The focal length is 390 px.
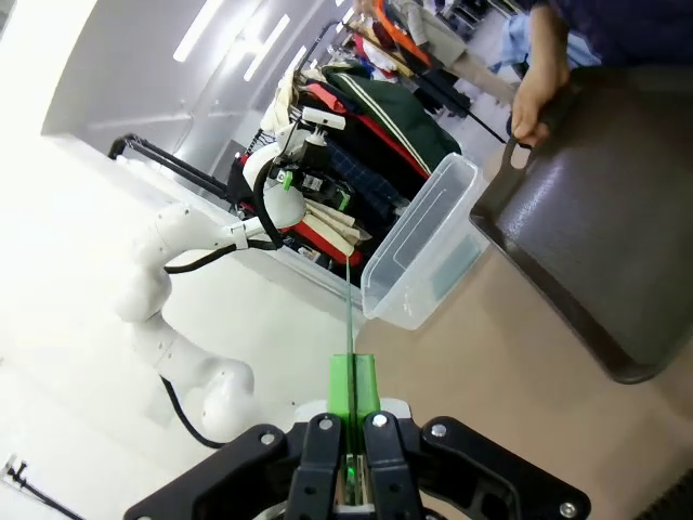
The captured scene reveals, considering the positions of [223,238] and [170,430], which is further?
[170,430]

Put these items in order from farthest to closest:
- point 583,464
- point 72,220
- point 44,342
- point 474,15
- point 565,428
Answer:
1. point 474,15
2. point 44,342
3. point 72,220
4. point 565,428
5. point 583,464

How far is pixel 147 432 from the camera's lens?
2240 mm

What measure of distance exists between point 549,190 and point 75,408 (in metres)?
2.936

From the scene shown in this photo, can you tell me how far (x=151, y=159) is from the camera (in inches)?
81.29

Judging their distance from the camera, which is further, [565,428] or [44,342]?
[44,342]

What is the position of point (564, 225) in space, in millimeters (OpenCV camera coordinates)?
(245, -47, 392)

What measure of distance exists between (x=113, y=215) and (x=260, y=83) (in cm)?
474.0

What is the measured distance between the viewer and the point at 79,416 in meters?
2.144

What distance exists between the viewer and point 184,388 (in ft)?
2.763

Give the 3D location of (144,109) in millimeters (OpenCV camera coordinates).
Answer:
(-1649, -1284, 2698)

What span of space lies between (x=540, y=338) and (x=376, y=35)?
347.3 centimetres

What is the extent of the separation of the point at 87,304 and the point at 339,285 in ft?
4.967

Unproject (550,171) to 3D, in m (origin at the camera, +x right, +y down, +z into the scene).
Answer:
(0.265, -0.126, 0.452)

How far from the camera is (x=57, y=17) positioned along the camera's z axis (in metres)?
1.331

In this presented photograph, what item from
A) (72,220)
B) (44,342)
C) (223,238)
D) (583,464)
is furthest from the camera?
(44,342)

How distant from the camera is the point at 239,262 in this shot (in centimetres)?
186.1

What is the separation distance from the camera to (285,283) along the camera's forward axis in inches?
77.32

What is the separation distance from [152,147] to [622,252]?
2258mm

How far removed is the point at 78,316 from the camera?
1914 mm

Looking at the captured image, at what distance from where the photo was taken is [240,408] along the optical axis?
83.1 cm

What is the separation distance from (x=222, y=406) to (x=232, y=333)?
1208 millimetres

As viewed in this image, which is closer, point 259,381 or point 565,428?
point 565,428
